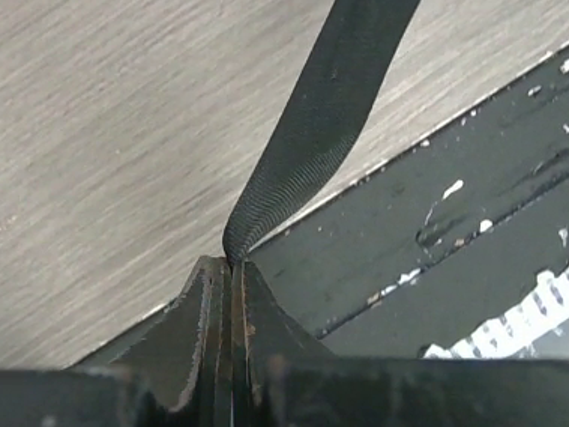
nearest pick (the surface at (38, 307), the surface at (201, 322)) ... The surface at (201, 322).
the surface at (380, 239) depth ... 32.5cm.
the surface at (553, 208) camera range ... 33.3cm.
